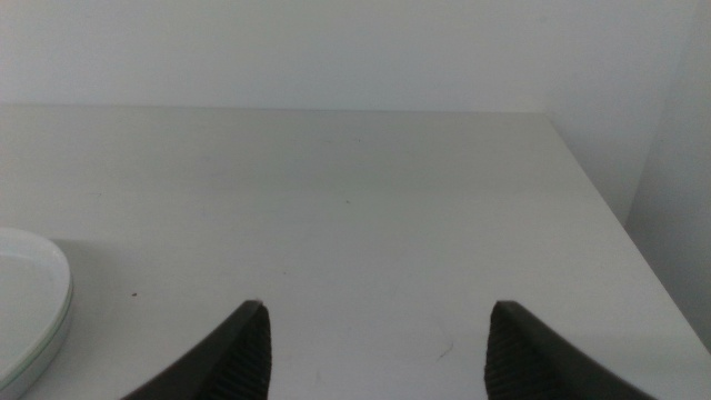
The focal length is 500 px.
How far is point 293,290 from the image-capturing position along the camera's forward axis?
361 millimetres

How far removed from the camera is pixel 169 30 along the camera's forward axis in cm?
60.1

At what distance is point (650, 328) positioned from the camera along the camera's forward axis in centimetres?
33.5

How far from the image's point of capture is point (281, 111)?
2.107 ft

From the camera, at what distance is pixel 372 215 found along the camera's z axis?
44.7 centimetres

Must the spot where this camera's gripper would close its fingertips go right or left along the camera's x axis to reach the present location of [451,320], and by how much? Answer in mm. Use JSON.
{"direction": "right", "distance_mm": 58}

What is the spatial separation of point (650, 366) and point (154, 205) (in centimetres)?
39.8

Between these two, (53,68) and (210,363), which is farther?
(53,68)

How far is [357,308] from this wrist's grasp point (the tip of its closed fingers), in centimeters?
23.3

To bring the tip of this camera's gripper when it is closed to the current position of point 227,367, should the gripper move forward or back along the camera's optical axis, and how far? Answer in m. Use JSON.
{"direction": "back", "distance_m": 0.033}

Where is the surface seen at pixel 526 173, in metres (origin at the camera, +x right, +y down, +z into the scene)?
(0.173, -0.026, 0.512)

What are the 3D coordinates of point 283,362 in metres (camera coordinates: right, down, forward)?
(-0.044, 0.099, 0.306)

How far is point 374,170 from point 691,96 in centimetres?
37.5

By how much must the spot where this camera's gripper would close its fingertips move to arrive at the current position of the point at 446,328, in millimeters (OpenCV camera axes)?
(53, 53, 215)

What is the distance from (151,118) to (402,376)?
469 mm

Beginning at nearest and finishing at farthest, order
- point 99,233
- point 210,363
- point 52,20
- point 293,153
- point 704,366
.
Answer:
point 210,363 → point 704,366 → point 99,233 → point 293,153 → point 52,20

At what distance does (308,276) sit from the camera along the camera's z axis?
37.5cm

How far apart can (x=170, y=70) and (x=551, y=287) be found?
507 millimetres

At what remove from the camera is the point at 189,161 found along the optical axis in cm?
52.3

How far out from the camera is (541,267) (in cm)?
38.8

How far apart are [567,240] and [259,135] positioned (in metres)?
0.348

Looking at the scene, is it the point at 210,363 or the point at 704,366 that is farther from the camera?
the point at 704,366

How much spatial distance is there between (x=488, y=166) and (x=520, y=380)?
445 mm

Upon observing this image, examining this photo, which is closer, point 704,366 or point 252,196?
point 704,366

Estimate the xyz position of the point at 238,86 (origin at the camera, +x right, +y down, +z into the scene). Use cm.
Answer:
(-14.8, -14.4, 63.7)

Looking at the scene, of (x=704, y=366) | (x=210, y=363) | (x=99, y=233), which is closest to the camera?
(x=210, y=363)

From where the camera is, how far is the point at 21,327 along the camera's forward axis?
1.050 feet
